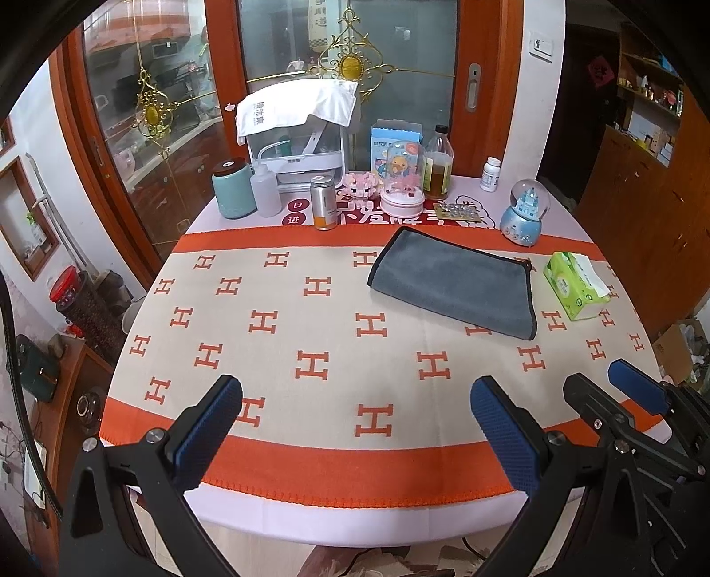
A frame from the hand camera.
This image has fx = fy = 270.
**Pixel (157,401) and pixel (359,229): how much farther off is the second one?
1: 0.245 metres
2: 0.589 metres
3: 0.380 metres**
1

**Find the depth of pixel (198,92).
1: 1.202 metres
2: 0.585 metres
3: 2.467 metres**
2

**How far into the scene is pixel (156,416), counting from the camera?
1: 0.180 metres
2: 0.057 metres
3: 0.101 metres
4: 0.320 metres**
4

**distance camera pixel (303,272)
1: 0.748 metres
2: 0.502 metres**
2

